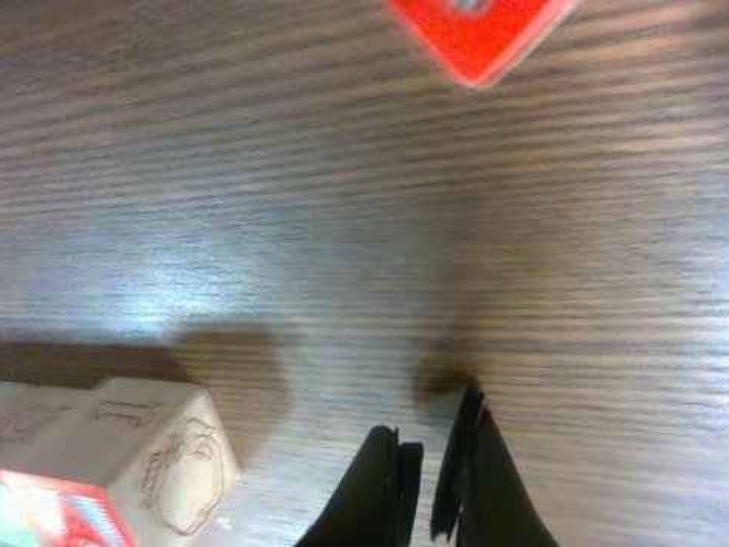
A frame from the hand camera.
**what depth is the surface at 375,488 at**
About 6.6 cm.

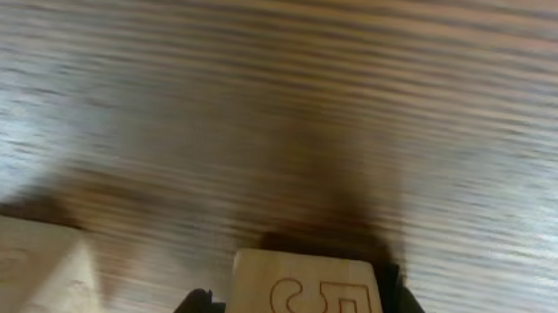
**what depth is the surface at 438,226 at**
About 8.7 cm.

